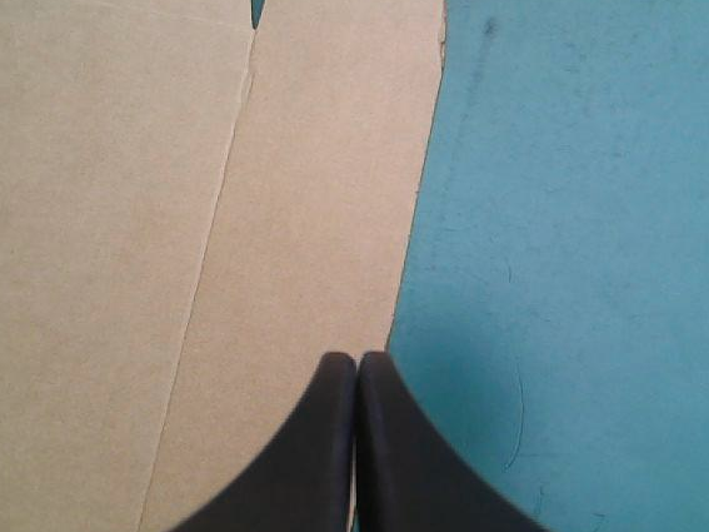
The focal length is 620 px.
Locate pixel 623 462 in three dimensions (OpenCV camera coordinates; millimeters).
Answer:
(117, 85, 277)

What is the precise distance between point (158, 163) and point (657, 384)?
259 mm

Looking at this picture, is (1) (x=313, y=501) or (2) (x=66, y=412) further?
(2) (x=66, y=412)

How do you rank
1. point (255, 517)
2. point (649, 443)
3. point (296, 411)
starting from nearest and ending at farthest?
point (255, 517) → point (296, 411) → point (649, 443)

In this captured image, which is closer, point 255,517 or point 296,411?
point 255,517

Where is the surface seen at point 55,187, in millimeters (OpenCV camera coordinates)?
(-156, -41, 322)

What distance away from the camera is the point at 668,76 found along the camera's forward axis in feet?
0.957

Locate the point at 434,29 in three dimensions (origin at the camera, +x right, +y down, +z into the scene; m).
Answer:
(0.040, -0.119, 0.308)

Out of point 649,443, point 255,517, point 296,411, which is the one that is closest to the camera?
point 255,517

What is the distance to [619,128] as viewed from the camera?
29.2 cm

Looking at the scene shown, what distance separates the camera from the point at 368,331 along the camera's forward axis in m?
0.295

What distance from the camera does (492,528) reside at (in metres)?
0.067

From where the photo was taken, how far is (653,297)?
11.12 inches

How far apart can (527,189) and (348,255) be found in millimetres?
91

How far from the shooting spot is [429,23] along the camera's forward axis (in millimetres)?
308

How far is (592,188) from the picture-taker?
0.291 meters

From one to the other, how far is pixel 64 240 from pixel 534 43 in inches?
10.11

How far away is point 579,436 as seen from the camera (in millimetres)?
280

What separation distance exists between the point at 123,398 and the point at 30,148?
14.1 cm

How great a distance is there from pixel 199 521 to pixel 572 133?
0.272 metres

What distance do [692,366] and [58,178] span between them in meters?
0.319

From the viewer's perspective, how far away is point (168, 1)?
32.7 cm

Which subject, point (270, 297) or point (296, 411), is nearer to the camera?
point (296, 411)
